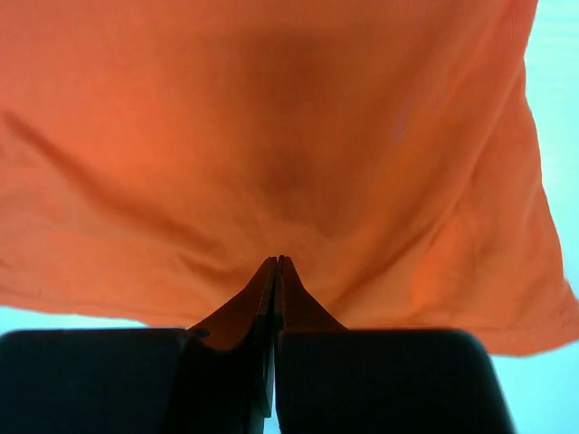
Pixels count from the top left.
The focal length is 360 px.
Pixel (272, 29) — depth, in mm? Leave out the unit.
121
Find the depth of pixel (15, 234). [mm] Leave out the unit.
221
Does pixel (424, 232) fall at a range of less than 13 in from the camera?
Yes
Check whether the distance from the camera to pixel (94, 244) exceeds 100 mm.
Yes
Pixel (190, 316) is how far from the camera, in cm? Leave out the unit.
23.3
